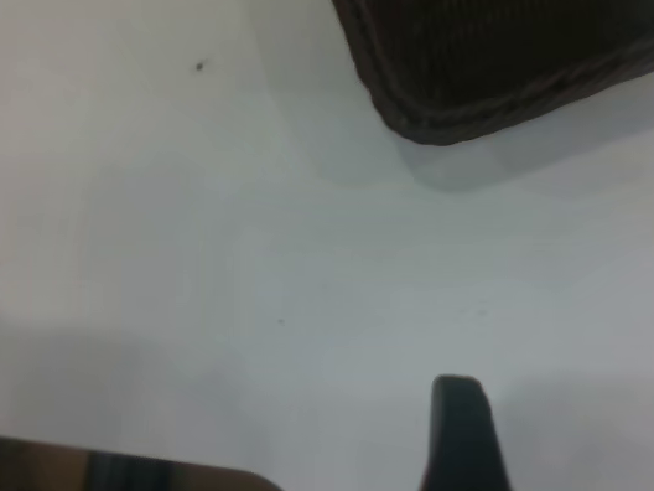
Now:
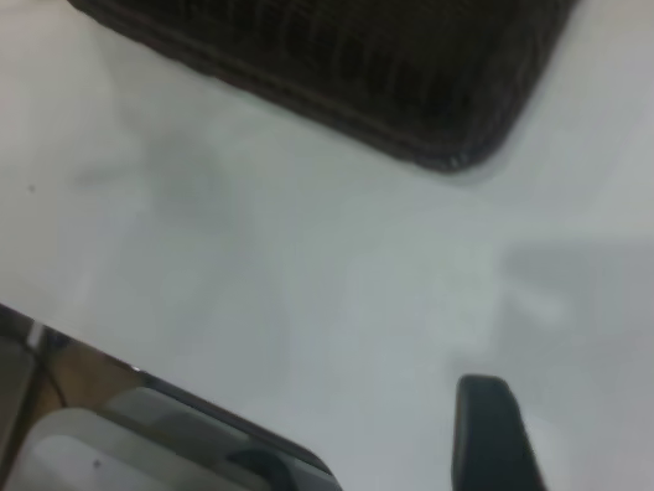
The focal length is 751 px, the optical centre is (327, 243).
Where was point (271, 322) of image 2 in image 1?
[163, 329]
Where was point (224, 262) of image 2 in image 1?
[96, 280]
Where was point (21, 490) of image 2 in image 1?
out of view
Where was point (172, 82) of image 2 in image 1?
[1, 111]
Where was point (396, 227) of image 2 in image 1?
[273, 184]
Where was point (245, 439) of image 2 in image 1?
out of view
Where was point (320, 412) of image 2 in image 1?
[241, 412]
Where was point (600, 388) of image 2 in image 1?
[537, 283]
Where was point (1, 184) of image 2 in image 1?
out of view
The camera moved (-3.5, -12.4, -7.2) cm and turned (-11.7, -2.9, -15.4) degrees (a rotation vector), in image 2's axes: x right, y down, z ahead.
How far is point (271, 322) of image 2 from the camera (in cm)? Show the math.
Match in image 1: (163, 329)
Lens distortion: small
With the camera's turn undone = (163, 329) rotated by (11.7, 2.9, 15.4) degrees = (205, 135)
Parallax in y = 135 − 322 = -187 px
Pixels from centre = 135 − 243 = -108 px
Depth = (focal length × move down − pixels from centre × move ahead) / parallax = (751 × (-12.4) − (-108) × (-7.2)) / (-187) = (-9312.4 − 777.6) / (-187) = -10090 / (-187) = 54.0 cm
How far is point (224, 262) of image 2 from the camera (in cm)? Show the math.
Match in image 1: (96, 280)
Lens distortion: small
With the camera's turn undone = (96, 280) rotated by (11.7, 2.9, 15.4) degrees = (152, 70)
Parallax in y = 70 − 262 = -192 px
Pixels from centre = 70 − 243 = -173 px
Depth = (focal length × move down − pixels from centre × move ahead) / parallax = (751 × (-12.4) − (-173) × (-7.2)) / (-192) = (-9312.4 − 1245.6) / (-192) = -10558 / (-192) = 55.0 cm
